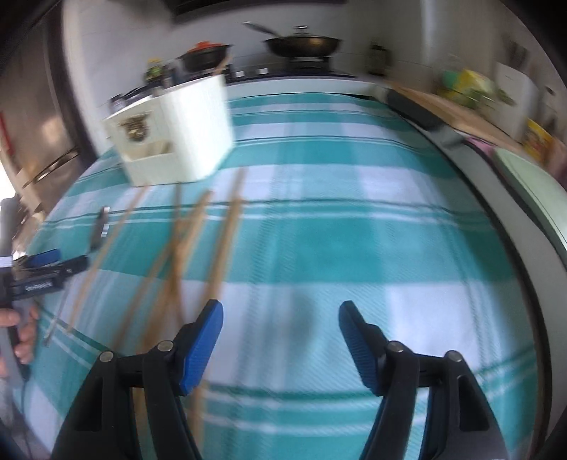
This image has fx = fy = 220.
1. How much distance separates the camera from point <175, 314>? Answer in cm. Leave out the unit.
14.7
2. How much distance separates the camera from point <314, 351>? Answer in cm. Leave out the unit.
12.5
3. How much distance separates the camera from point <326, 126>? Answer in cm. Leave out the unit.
35.4
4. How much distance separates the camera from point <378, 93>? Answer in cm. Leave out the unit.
48.0
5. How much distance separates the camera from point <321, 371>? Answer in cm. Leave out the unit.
11.6
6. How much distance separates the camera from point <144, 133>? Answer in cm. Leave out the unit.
20.6
